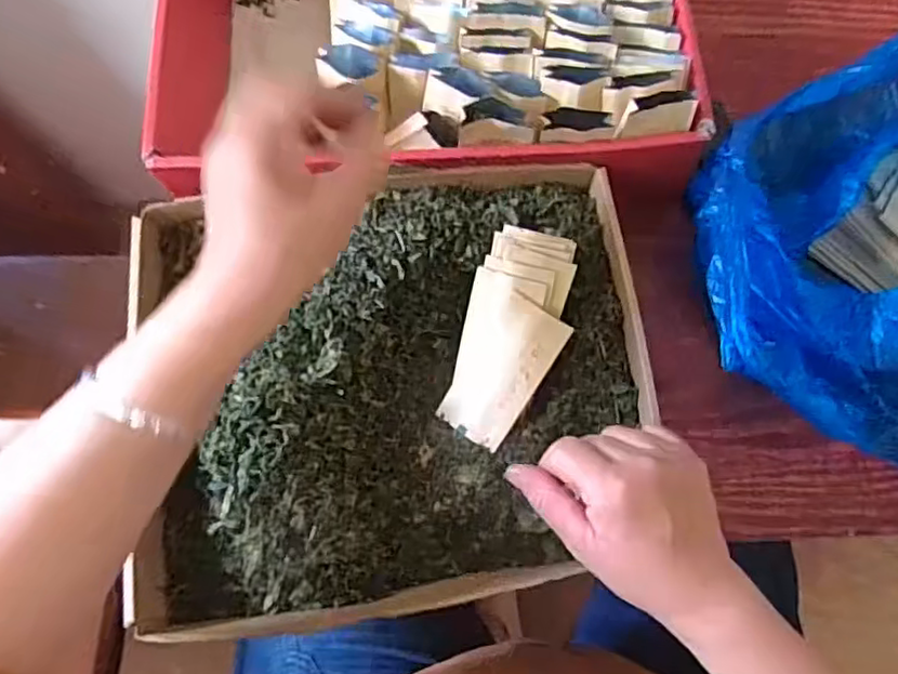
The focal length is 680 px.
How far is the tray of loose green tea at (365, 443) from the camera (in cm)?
46.8
